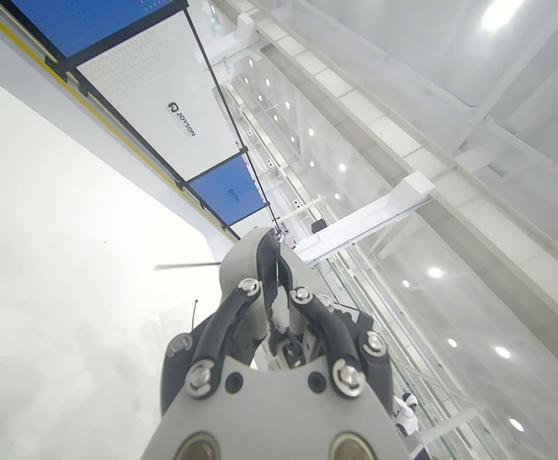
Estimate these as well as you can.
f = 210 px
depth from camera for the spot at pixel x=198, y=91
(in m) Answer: 1.85 meters
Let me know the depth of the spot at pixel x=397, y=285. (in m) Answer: 4.46 meters
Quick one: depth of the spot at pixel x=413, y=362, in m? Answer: 4.67 meters
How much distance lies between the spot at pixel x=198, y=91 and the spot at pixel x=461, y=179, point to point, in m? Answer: 3.29 meters
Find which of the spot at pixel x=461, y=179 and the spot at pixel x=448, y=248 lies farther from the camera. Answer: the spot at pixel x=448, y=248
